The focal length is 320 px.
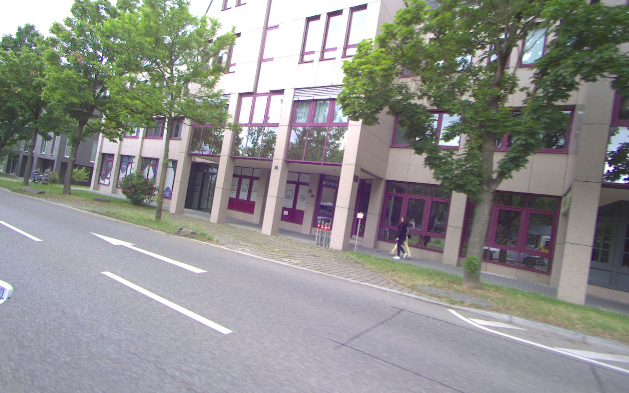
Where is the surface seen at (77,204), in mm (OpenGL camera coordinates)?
(-11961, 21, -16205)

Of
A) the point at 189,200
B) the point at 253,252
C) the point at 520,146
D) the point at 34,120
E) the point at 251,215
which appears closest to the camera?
the point at 520,146

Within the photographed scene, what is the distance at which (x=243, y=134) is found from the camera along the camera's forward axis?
16.8 meters

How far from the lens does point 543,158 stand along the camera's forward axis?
12.3 m

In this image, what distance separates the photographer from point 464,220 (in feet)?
45.1

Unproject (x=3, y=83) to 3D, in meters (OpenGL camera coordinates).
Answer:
(-19.26, 7.25, -19.92)

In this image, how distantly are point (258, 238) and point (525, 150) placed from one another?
30.5ft

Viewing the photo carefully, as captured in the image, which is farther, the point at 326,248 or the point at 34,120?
the point at 34,120

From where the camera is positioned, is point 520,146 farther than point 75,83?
No

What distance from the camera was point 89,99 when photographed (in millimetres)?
16953

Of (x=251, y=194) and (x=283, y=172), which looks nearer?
(x=283, y=172)

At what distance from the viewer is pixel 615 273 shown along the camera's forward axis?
34.6 feet

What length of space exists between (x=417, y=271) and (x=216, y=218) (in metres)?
11.2

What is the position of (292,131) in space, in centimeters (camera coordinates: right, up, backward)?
(-109, 325, -1488)

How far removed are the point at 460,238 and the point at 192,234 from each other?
34.4 feet

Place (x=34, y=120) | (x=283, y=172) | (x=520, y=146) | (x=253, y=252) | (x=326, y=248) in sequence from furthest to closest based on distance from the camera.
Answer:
1. (x=34, y=120)
2. (x=283, y=172)
3. (x=326, y=248)
4. (x=253, y=252)
5. (x=520, y=146)

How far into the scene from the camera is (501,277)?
38.3ft

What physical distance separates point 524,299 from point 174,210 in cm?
1772

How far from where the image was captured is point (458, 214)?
13.6 meters

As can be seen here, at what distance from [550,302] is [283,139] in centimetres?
1145

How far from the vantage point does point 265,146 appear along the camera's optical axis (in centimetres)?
1582

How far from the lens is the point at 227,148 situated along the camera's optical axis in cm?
1711

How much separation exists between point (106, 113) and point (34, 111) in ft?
17.7
